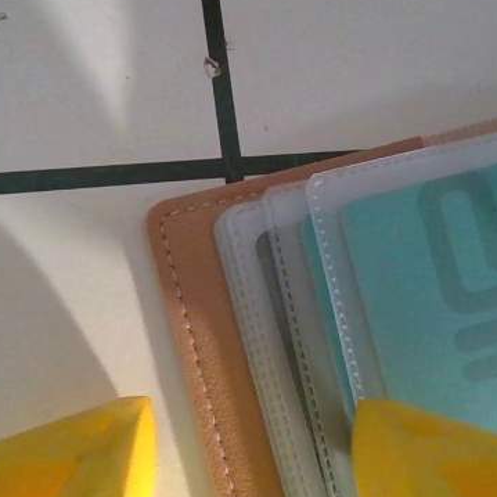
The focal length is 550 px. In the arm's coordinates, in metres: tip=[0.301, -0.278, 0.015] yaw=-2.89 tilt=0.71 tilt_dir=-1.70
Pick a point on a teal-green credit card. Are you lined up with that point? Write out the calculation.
Teal-green credit card: pixel (470, 292)
Going straight down, the gripper lands at: (242, 419)
Error right in the image: about 0.046 m
Error up in the image: about 0.023 m
Image right, in the arm's axes = (cos(yaw), sin(yaw)) = (cos(-2.89), sin(-2.89)) = (-0.969, -0.249)
Image up, in the arm's axes = (-sin(yaw), cos(yaw)) = (0.249, -0.969)
Move = error right * image right + error up * image up = 0.046 * (-0.969, -0.249) + 0.023 * (0.249, -0.969) = (-0.039, -0.034) m
New position = tip + move = (0.301, -0.278) + (-0.039, -0.034) = (0.262, -0.312) m
Distance to move = sqrt((-0.039)^2 + (-0.034)^2) = 0.052 m
Lined up (within 0.02 m)? 0.052 >= 0.02, so no
